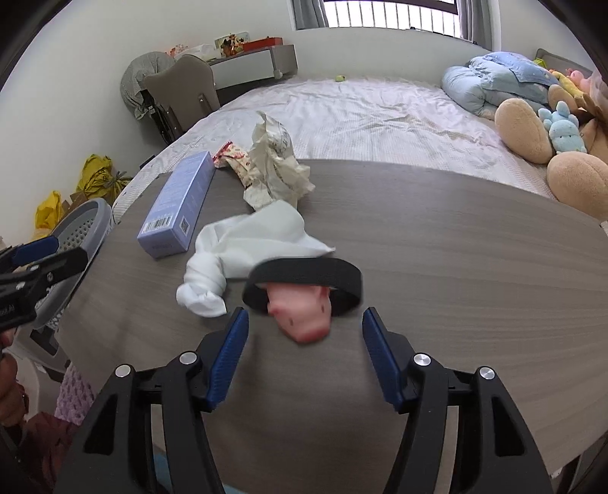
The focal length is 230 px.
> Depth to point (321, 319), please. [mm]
around 123 mm
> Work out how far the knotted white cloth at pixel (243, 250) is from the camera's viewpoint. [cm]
around 15.7 cm
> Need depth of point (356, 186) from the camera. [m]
around 0.216 m
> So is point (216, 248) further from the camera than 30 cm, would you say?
nope
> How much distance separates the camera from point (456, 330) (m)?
around 0.120 m
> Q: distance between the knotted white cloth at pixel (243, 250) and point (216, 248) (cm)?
around 2.0 cm
